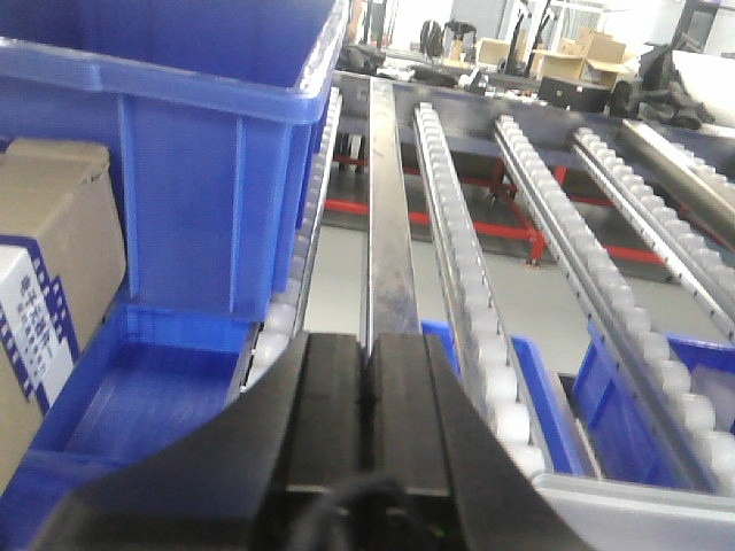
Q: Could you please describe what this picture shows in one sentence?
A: A dark gripper points towards a metal rack with rows of white rollers, with blue plastic bins and a cardboard box on the left and a cluttered background of boxes and other items.
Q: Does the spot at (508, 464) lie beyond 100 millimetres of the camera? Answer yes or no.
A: No.
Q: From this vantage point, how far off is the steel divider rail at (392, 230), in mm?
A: Estimated at 559 millimetres.
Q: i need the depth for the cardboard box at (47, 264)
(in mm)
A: It's about 286 millimetres away.
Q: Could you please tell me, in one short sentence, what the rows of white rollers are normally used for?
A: They let bins or boxes slide along easily.
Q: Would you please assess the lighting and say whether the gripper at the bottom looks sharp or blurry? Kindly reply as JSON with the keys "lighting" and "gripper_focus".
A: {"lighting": "bright", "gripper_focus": "blurry"}
